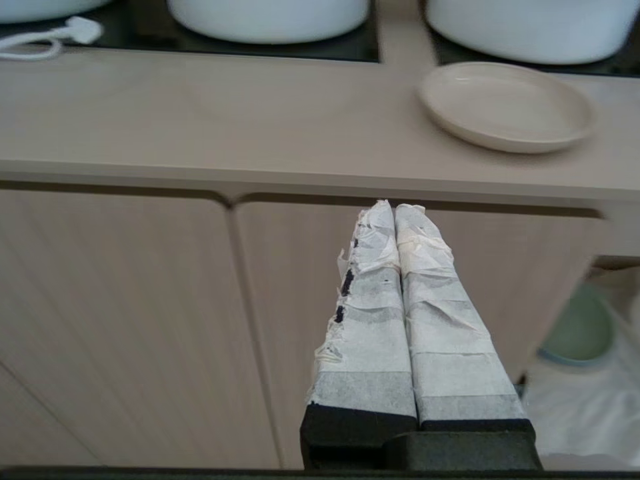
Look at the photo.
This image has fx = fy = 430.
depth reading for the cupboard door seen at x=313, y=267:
508mm
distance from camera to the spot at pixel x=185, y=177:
440mm
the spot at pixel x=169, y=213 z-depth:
469mm
